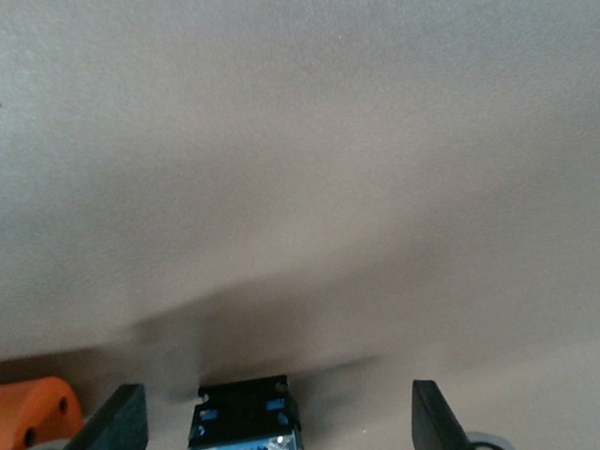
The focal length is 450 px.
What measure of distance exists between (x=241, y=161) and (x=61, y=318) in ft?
0.256

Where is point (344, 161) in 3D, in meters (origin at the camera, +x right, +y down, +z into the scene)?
(0.014, -0.020, 0.139)

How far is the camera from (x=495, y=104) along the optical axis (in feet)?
0.452

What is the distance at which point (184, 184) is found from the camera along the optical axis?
0.446 feet

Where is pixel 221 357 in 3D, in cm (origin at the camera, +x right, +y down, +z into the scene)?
(-2.7, 4.6, 15.8)

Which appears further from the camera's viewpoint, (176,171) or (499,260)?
(499,260)

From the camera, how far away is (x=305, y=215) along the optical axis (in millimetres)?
143

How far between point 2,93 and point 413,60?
0.375 ft

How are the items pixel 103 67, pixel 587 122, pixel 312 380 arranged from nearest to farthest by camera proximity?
pixel 103 67 → pixel 587 122 → pixel 312 380

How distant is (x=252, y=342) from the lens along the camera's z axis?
157 millimetres

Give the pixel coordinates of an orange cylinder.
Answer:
(2,427)

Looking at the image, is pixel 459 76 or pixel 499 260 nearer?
pixel 459 76

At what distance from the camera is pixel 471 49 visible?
131mm

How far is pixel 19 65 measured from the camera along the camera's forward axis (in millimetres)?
120

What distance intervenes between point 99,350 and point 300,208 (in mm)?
83

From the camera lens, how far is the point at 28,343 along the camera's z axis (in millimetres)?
148

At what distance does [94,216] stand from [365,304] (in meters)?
0.092

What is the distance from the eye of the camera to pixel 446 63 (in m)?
0.132
